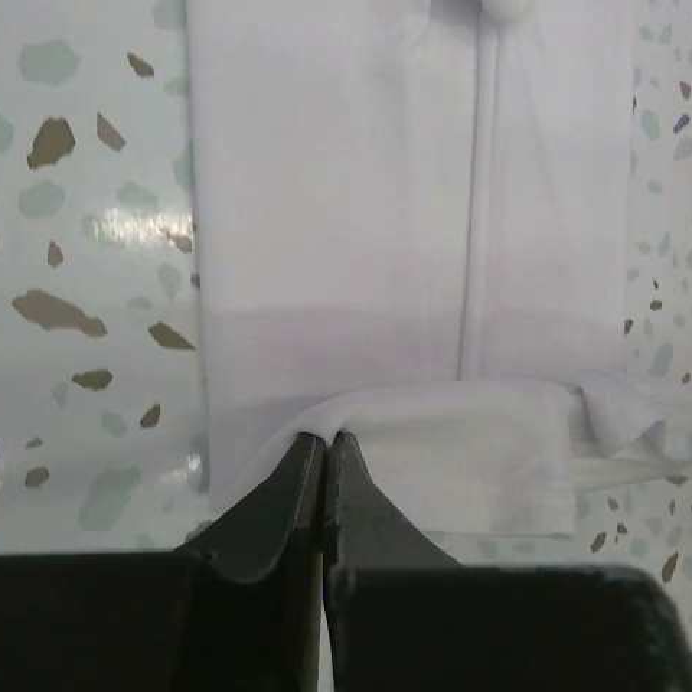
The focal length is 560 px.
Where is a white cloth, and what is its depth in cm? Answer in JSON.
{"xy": [492, 457], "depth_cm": 17.4}
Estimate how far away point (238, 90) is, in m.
0.221
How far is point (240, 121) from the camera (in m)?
0.222
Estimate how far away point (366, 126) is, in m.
0.245
